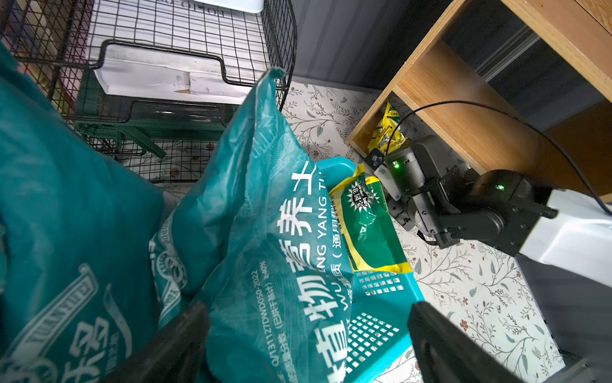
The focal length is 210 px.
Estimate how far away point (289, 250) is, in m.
0.170
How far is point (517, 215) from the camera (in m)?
0.209
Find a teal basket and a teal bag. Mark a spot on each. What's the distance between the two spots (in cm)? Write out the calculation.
Teal basket: at (385, 293), depth ~ 34.1 cm
Teal bag: at (247, 249), depth ~ 15.3 cm
Difference across the image ~ 20.3 cm
Depth difference = 34.1 - 15.3 = 18.8 cm
Distance = sqrt(difference across the image**2 + depth difference**2) = sqrt(20.3**2 + 18.8**2) = 27.7 cm
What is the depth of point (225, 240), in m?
0.123
